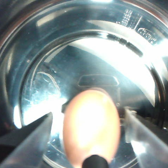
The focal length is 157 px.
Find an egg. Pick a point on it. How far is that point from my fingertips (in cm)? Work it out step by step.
Where the fingertips would meet: pixel (92, 113), depth: about 13.4 cm
Egg: pixel (91, 128), depth: about 9.8 cm
Forward = object depth - fingertip depth = 9.8 - 13.4 = -3.6 cm
Right of the fingertips: about -0.1 cm
Down from the fingertips: about 0.2 cm
Straight-line distance = sqrt(forward^2 + right^2 + down^2) = sqrt((-3.6)^2 + (-0.1)^2 + 0.2^2) = 3.6 cm
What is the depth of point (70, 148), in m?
0.10
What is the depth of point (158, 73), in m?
0.14
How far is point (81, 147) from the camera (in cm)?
9.4
